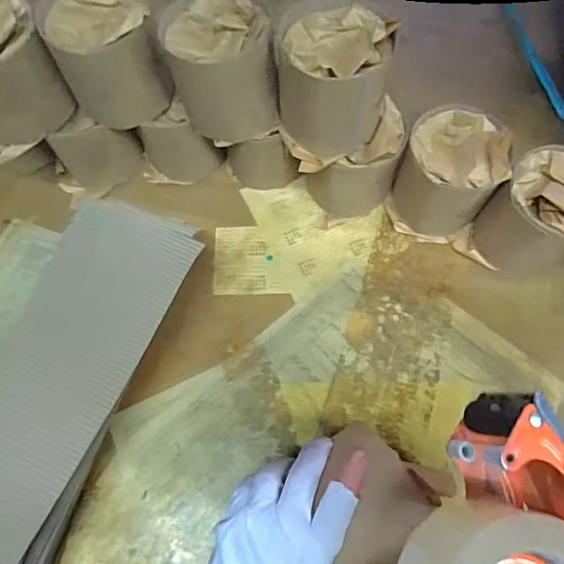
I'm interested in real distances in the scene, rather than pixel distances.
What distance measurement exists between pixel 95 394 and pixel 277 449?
0.576 feet

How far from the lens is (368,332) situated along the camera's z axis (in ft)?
1.639

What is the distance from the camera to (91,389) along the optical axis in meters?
0.454

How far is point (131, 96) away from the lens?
47.0cm

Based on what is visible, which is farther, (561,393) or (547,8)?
(547,8)

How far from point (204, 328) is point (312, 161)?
197mm

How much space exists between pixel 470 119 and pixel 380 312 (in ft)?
0.700

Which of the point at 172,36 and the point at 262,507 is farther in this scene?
the point at 172,36

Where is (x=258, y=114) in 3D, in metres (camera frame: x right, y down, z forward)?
(-0.023, -0.159, 0.463)

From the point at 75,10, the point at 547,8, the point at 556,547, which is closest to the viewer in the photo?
the point at 556,547

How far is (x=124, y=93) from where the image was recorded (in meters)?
0.463

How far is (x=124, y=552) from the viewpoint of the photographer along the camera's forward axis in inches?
17.26

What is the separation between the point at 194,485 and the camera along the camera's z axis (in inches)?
17.86

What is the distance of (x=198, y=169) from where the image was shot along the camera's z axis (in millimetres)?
606

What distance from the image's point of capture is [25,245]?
552 mm

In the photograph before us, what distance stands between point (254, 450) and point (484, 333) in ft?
0.843

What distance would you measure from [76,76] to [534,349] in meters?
0.518

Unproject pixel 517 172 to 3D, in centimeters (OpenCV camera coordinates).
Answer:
(22.1, -10.3, 45.9)

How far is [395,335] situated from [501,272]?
136mm

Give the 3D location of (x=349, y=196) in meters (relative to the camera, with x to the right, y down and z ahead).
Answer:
(0.071, -0.089, 0.511)

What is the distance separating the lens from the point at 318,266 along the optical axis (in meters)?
0.528

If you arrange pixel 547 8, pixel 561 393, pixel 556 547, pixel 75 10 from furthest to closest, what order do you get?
1. pixel 547 8
2. pixel 561 393
3. pixel 75 10
4. pixel 556 547

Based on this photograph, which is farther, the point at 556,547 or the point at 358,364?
the point at 358,364
